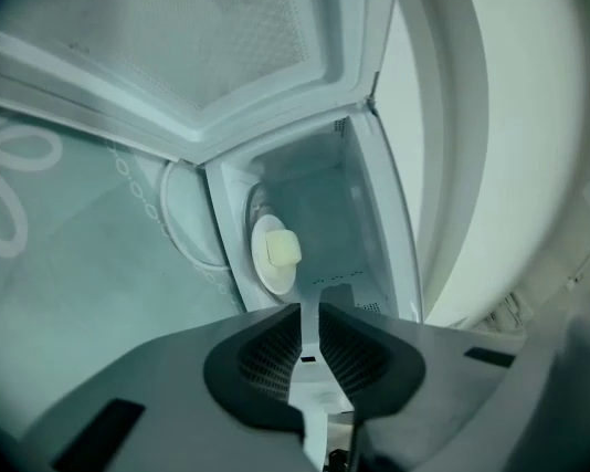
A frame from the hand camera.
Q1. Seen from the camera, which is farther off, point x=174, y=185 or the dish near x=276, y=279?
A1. The dish near x=276, y=279.

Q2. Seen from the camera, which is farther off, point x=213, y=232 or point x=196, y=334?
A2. Point x=213, y=232.

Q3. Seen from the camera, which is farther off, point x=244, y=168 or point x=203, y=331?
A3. Point x=244, y=168.

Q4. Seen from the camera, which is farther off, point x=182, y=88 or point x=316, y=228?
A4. Point x=316, y=228.

